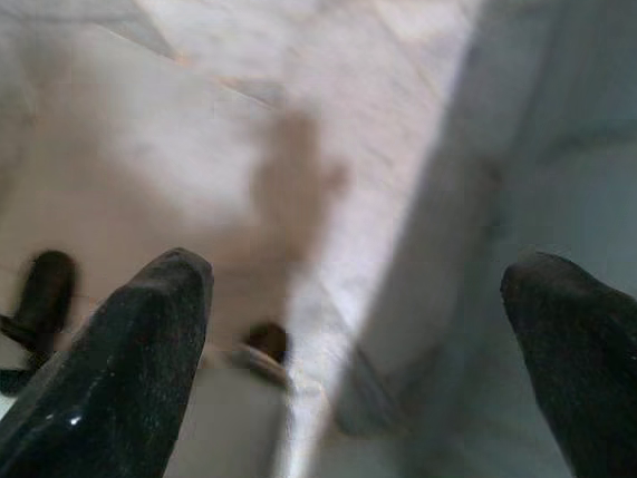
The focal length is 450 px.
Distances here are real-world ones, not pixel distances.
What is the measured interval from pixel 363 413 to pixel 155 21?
2.135 ft

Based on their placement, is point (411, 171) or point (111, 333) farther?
point (411, 171)

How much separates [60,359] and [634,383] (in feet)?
0.261

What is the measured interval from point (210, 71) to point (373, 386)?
20.42 inches

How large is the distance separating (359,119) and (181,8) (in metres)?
0.312

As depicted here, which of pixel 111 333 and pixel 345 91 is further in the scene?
pixel 345 91

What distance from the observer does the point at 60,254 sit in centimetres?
63.5

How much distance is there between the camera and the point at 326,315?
2.166 feet

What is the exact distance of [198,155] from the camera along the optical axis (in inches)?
25.97

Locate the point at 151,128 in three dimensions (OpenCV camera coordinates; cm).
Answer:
(-24.2, -16.0, 65.8)

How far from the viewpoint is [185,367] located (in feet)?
0.290

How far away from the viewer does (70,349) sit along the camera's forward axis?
2.54 inches

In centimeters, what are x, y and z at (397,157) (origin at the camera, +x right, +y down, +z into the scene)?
(12.0, -12.2, 68.4)

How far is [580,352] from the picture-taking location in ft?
0.240

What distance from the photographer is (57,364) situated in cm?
6.3

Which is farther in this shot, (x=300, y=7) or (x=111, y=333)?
(x=300, y=7)

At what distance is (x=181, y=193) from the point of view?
2.149 feet

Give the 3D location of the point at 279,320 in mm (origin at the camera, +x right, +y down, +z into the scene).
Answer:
(-56, 118, 656)

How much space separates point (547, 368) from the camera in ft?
0.279

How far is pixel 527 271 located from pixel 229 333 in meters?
0.597

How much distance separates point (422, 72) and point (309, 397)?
20.31 inches
